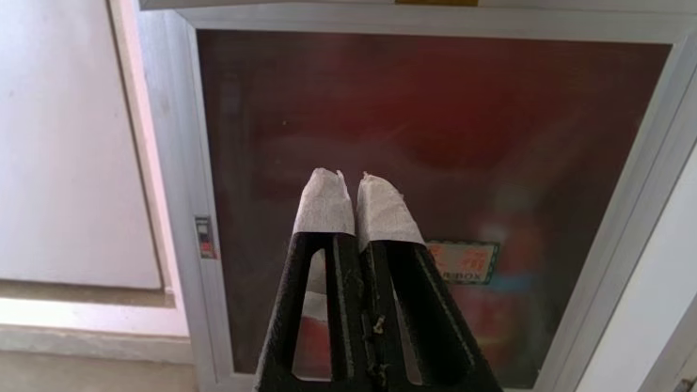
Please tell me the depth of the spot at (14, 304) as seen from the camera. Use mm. 1292 millimeters
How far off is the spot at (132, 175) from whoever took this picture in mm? 1118 millimeters
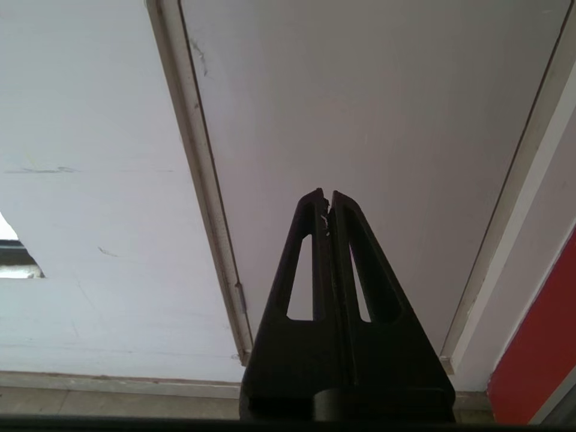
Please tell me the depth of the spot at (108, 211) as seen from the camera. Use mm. 733 millimeters
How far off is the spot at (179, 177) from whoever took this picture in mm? 669 millimeters
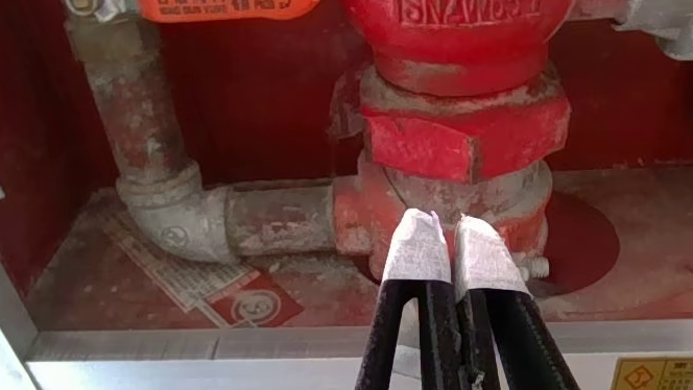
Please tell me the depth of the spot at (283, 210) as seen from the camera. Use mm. 348 millimeters
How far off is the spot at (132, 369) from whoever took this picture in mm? 307 millimeters
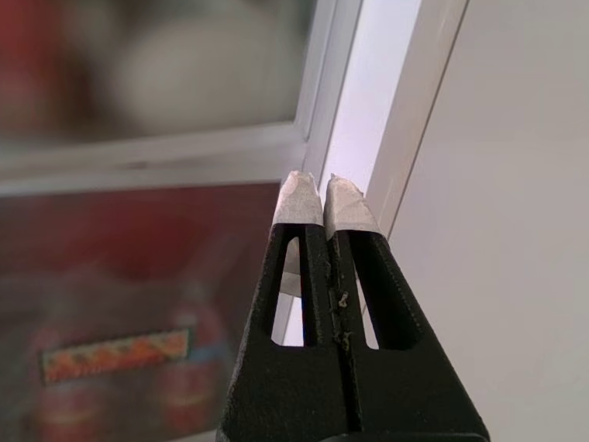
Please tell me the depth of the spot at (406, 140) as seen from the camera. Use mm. 652 millimeters
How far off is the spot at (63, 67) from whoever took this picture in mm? 636 millimeters
